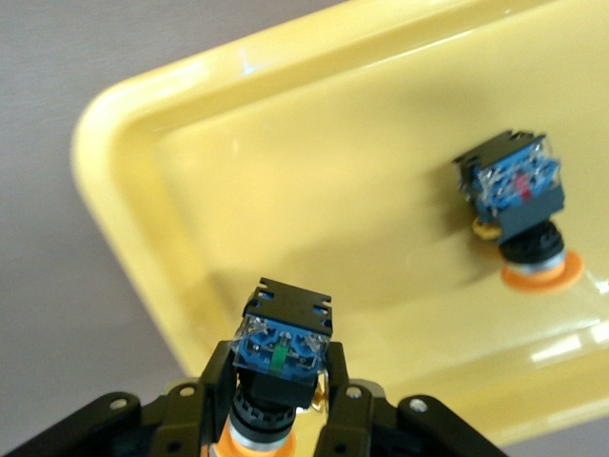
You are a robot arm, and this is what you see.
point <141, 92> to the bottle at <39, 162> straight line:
no bottle visible
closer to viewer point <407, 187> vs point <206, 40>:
point <206, 40>
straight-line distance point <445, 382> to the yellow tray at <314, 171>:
170 millimetres
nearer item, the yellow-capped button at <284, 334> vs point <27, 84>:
the yellow-capped button at <284, 334>
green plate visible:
NO
